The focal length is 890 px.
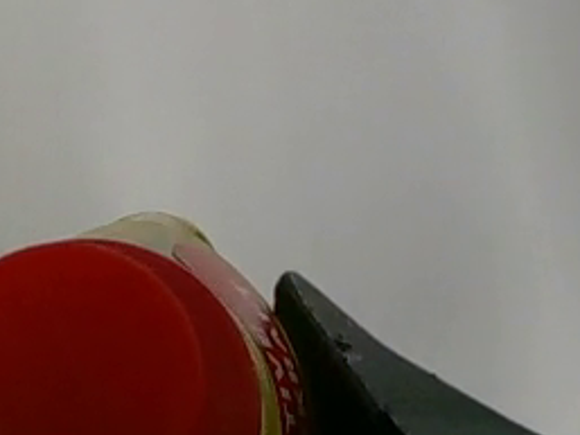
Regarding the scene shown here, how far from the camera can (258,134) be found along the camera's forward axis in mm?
434

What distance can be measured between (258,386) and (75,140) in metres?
0.348

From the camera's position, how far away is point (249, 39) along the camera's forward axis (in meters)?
0.448

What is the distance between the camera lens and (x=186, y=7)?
0.449 m

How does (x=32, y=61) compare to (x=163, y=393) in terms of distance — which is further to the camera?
(x=32, y=61)

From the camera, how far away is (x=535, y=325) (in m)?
0.424

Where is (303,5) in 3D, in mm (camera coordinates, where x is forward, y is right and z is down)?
(456, 6, -109)

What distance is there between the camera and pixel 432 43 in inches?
18.03

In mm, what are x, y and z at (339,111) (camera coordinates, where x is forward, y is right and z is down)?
(442, 23, -52)

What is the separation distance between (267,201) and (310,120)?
47mm

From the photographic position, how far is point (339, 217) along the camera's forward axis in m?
0.427

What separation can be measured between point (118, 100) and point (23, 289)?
35.3 centimetres

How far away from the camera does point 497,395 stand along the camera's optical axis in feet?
1.357

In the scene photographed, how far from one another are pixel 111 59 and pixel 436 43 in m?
0.164

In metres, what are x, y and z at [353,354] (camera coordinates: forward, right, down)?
(0.111, 0.007, 0.017)

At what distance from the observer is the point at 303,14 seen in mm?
455

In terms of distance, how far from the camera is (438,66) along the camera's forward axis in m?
0.455

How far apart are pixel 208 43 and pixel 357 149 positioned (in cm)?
9.1

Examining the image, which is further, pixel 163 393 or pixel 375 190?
pixel 375 190

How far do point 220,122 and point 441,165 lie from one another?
108mm
